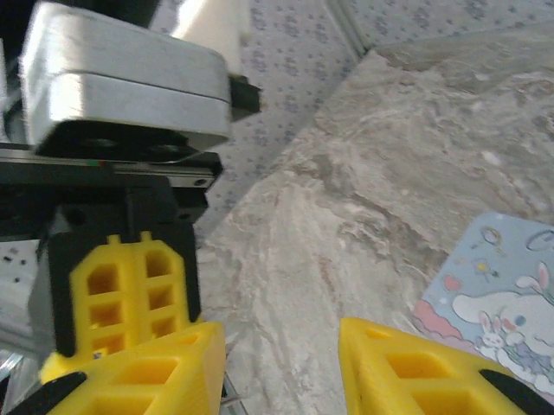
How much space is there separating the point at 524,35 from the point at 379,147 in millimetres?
273

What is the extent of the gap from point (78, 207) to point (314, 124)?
686mm

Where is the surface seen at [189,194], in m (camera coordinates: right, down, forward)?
(-0.045, -0.006, 0.169)

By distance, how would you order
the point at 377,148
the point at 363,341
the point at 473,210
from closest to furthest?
the point at 363,341 < the point at 473,210 < the point at 377,148

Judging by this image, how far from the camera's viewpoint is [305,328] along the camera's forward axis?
1.473 feet

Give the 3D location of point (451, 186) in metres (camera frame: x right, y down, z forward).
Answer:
(0.227, -0.027, 0.441)

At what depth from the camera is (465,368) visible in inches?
2.51

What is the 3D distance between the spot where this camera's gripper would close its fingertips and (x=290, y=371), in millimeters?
373

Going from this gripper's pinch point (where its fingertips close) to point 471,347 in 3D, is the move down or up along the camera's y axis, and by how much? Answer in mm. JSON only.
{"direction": "down", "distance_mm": 71}

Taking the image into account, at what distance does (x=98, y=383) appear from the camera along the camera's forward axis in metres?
0.062

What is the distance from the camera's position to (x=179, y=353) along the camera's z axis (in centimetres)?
7.2

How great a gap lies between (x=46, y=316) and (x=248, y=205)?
2.057ft

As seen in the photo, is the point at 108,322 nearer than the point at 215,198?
Yes

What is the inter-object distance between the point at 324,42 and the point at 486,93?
446 millimetres

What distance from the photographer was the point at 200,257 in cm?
72.6

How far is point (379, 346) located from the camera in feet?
0.241

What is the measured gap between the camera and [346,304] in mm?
432

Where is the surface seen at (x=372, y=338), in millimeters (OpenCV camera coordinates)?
(22, 31, 78)

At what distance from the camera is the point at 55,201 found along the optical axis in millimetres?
119

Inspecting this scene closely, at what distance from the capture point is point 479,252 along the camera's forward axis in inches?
11.53

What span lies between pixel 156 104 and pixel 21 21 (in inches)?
2.86

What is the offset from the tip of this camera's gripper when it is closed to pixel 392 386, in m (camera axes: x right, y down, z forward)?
(0.019, -0.004, -0.035)

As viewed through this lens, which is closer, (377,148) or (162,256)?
(162,256)

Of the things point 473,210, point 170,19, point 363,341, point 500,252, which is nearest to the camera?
point 363,341

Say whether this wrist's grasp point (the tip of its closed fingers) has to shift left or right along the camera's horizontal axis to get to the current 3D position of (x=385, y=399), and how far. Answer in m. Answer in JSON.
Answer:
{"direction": "right", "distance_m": 0.017}

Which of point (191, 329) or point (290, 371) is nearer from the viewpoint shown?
point (191, 329)

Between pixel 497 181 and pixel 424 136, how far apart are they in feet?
0.488
